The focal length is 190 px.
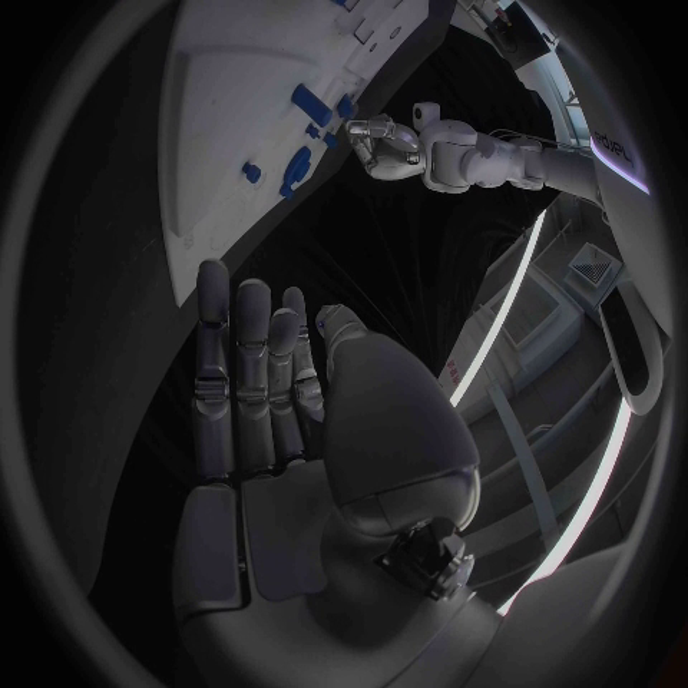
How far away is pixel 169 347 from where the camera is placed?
22.5cm

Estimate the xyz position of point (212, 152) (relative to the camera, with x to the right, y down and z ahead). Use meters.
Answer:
(-0.083, -0.100, 0.086)

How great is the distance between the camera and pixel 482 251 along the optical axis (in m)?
1.012

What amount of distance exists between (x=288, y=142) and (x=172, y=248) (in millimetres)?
176

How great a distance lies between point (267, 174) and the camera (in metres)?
0.206

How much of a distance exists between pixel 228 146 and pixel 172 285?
0.134 m

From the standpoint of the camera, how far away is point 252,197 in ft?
0.702

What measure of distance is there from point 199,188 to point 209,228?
0.078m

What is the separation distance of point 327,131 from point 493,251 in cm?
141.2

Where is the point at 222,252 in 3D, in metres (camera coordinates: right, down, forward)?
(-0.163, -0.101, 0.230)

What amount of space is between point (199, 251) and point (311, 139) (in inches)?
8.97

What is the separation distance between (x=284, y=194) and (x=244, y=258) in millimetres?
144

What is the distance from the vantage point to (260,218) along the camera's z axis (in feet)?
0.938

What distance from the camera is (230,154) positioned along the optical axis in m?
0.103

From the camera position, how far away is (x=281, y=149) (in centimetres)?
18.6

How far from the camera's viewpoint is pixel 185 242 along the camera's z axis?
13.8 cm

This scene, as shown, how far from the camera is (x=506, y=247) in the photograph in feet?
3.449

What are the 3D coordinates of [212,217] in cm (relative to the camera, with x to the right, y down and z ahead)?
(-13.0, -10.4, 15.8)
